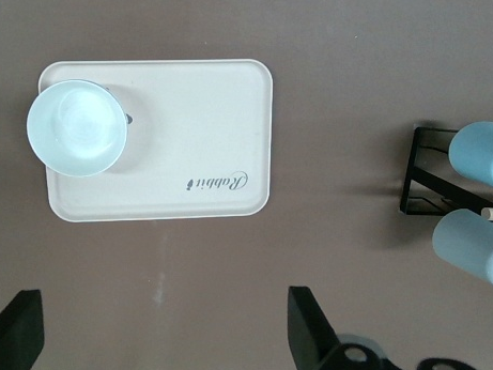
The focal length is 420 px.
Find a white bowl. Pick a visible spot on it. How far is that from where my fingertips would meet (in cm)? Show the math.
Where the fingertips would meet: at (167, 296), depth ≈ 16.4 cm
White bowl: at (77, 128), depth ≈ 54.1 cm
Forward = object depth − fingertip depth = 54.1 − 16.4 = 37.7 cm
Right of the fingertips ≈ -14.1 cm
Down from the fingertips ≈ -7.6 cm
Distance = √(forward² + right² + down²) = √(37.7² + (-14.1)² + (-7.6)²) = 41.0 cm
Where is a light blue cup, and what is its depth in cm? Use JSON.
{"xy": [488, 153], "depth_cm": 46.6}
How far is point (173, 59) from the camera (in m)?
0.549
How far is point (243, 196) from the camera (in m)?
0.596
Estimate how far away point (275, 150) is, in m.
0.587
